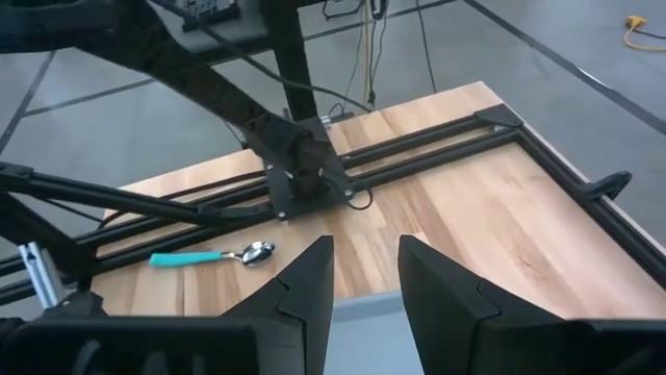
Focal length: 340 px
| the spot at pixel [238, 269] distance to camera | 0.49 m. |
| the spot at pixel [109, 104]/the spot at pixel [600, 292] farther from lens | The spot at pixel [109, 104]. |
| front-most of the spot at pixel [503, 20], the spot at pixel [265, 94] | The spot at pixel [265, 94]. |
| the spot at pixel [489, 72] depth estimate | 2.21 m. |
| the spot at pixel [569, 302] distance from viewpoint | 0.41 m. |
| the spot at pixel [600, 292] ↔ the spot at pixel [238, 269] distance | 0.47 m. |
